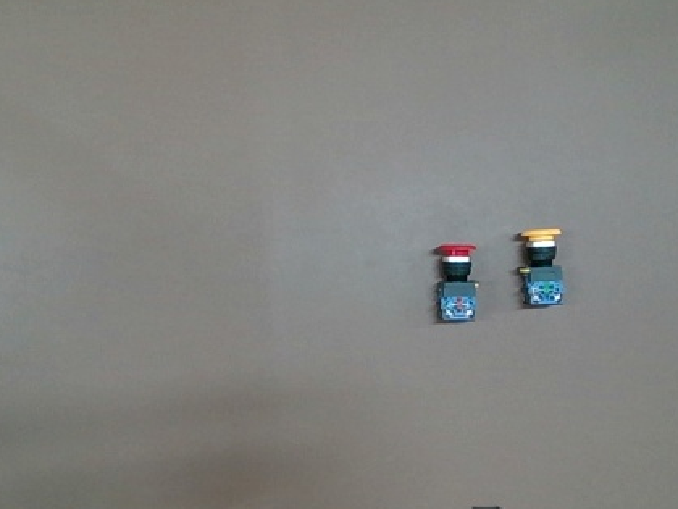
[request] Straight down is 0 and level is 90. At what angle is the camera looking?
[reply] 3°
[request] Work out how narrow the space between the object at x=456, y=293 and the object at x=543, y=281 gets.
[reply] 51 mm
